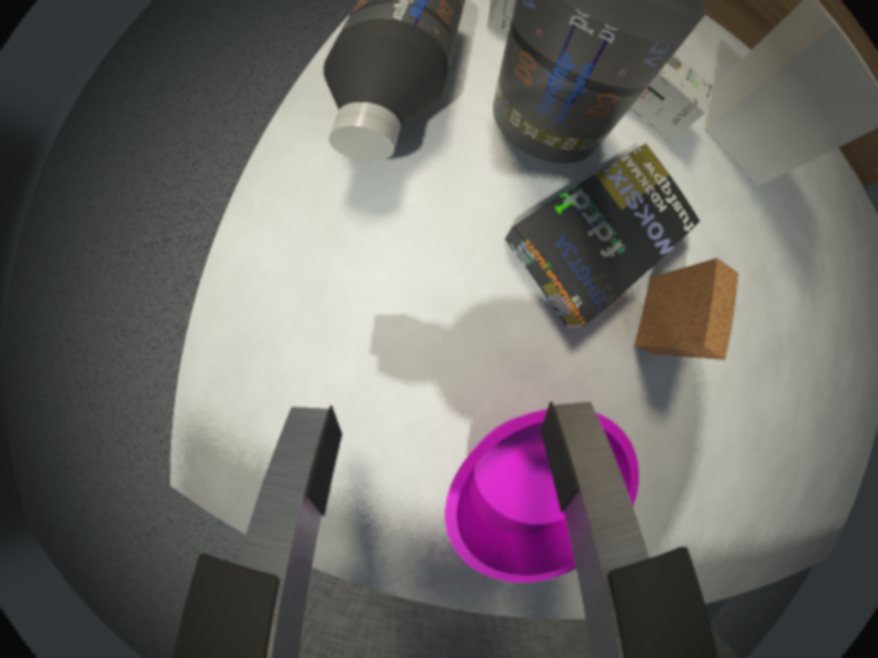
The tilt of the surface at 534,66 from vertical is 0 deg.
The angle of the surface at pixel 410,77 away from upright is 31 deg.
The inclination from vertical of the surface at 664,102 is 0 deg.
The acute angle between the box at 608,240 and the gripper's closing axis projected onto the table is 35 deg.
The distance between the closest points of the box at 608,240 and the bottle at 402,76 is 6.2cm.
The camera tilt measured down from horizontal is 89 deg.
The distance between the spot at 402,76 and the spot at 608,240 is 11.8cm.
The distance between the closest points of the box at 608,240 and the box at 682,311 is 0.8cm.
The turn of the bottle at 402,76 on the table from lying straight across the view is 81 deg.
